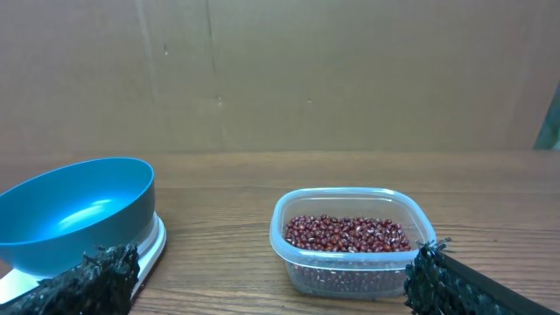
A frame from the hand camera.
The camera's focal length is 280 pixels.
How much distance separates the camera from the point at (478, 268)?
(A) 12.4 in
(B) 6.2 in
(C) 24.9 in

A

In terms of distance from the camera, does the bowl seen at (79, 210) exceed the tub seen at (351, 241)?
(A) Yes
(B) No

A

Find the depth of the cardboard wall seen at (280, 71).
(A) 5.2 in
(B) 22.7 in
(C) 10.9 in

B

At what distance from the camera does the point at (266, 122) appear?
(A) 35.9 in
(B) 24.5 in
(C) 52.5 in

B

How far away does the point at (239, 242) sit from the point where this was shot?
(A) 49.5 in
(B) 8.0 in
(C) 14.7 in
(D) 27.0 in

C

